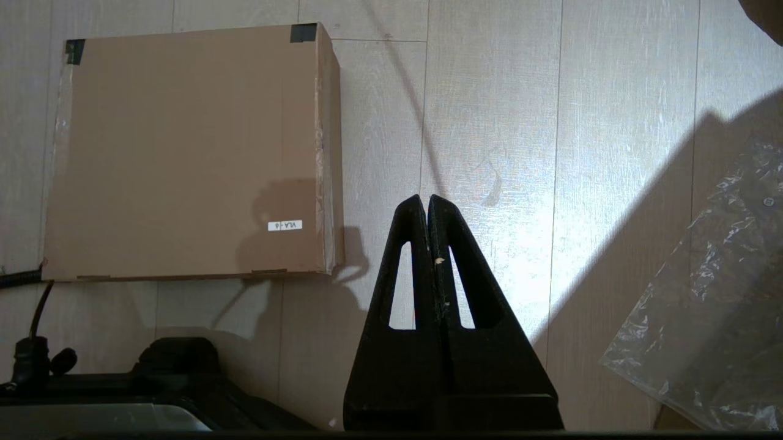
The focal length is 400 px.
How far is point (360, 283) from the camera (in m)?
0.60
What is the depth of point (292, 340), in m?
0.60
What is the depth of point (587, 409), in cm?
56.7
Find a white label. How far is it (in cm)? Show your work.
Location: (285, 225)
Edge pixels: (266, 227), (302, 224)
Span in the image = sqrt((302 - 266)**2 + (227 - 224)**2) = 36 px
True span ~ 4.3 cm
Depth = focal length * true span / span in the image = 400 * 4.3 / 36 = 47.8 cm
